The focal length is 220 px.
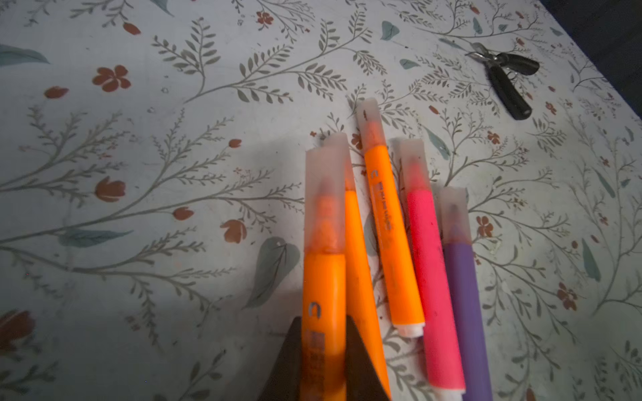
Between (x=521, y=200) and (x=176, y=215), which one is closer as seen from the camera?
(x=176, y=215)

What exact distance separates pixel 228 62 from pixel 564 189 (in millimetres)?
300

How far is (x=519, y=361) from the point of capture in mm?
131

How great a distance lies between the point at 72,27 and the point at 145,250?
12.4 cm

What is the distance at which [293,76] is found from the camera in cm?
15.7

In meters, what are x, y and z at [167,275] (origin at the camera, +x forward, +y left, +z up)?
(0.096, 0.066, -0.030)

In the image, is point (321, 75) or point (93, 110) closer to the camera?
point (93, 110)

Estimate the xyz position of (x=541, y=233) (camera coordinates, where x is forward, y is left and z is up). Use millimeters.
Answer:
(176, -172, -24)

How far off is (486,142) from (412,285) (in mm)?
156

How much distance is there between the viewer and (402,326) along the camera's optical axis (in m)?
0.109

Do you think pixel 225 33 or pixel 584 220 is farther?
pixel 584 220

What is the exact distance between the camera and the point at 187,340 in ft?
0.296

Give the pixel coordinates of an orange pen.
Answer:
(324,277)

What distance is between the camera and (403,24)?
0.224 m

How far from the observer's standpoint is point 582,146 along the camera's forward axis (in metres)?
0.246

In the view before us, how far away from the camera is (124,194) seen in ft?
0.333

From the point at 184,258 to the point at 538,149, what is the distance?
0.304m

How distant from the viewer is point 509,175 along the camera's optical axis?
0.190 metres
